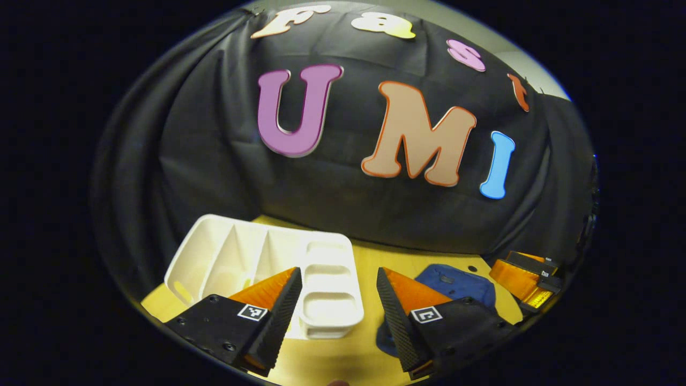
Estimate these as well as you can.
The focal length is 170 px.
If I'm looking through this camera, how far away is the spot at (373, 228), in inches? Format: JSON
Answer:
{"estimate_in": 24.0}
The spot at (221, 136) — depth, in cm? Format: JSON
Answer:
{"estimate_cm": 45.7}
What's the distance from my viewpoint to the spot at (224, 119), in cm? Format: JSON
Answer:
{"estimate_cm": 43.6}
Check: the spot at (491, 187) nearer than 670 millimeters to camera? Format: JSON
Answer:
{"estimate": true}
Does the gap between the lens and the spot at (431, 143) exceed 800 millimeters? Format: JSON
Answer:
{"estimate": false}
